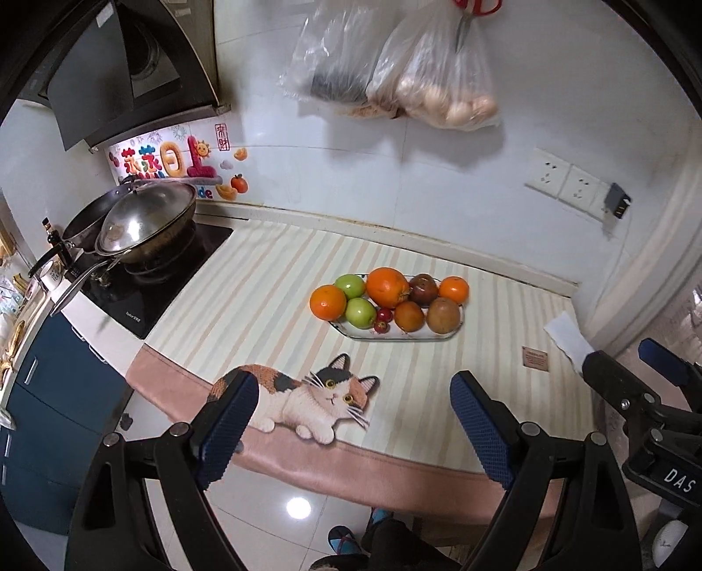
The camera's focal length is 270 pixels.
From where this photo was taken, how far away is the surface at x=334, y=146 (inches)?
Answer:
21 inches
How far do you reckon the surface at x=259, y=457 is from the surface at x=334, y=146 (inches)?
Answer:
24 inches
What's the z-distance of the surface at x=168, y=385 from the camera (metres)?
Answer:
0.41 metres
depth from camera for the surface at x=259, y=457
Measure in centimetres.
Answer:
35 centimetres
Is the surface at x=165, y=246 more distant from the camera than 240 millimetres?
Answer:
yes
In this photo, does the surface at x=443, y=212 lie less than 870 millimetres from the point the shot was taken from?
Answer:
yes
